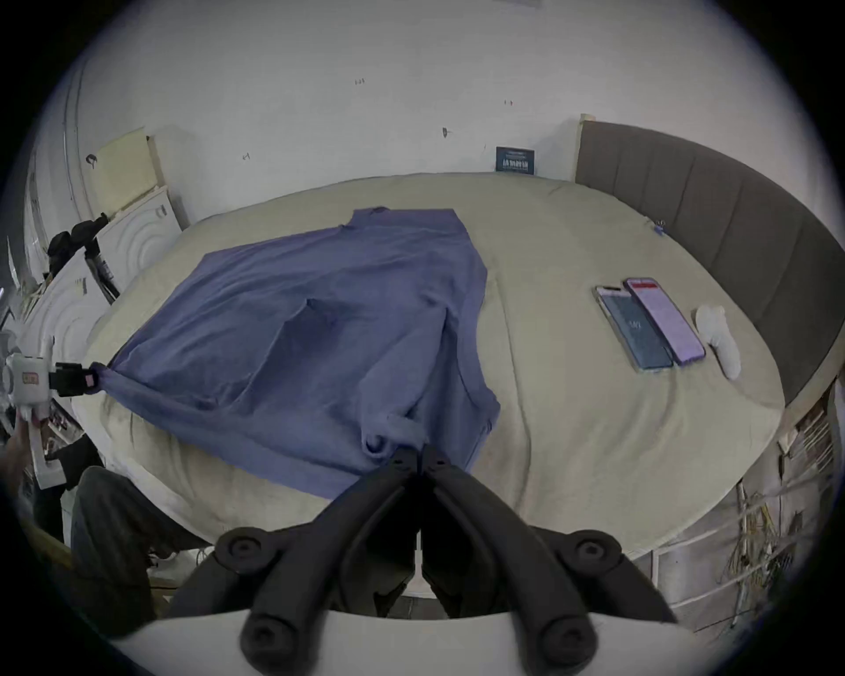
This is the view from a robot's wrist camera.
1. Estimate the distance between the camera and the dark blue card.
approximately 87.9 cm
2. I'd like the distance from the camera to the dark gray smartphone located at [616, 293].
approximately 28.4 cm
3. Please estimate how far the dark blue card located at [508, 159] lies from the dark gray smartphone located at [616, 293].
approximately 94.3 cm
